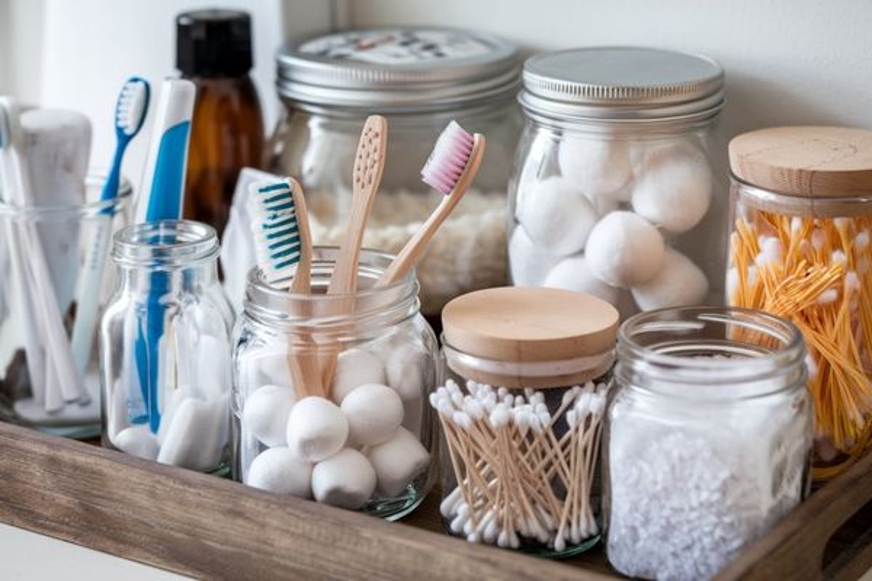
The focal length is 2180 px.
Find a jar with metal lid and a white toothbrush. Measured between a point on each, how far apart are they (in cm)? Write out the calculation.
Jar with metal lid: at (416, 124), depth ≈ 115.8 cm
White toothbrush: at (102, 225), depth ≈ 111.5 cm
Difference in the image plane ≈ 17.0 cm
Depth difference = 115.8 − 111.5 = 4.3 cm
Straight-line distance = √(difference in the image plane² + depth difference²) = √(17.0² + 4.3²) = 17.5 cm
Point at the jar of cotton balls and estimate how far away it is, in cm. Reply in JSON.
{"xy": [336, 389], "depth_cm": 97.7}
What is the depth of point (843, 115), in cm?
109.9
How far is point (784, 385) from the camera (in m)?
0.914
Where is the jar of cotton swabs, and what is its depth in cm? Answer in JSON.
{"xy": [523, 416], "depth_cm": 93.1}
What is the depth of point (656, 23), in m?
1.149
